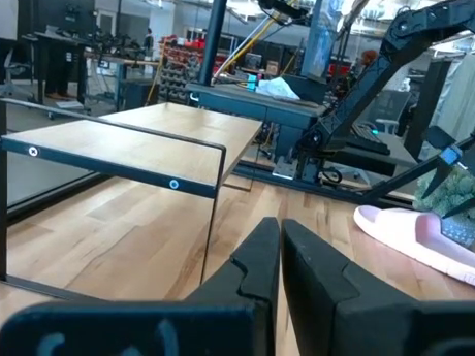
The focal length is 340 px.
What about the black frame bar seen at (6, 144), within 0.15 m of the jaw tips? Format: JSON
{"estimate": false}

